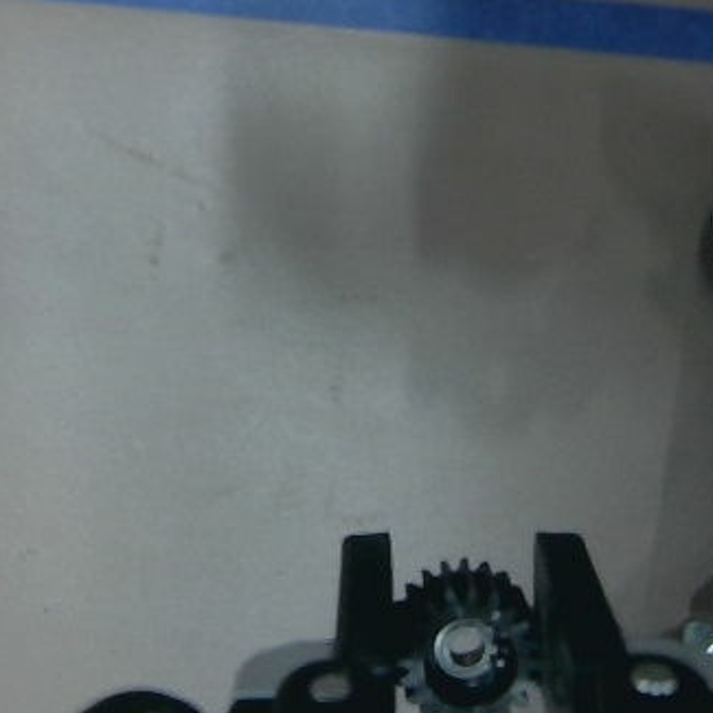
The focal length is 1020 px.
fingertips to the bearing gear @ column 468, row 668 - 0.7in
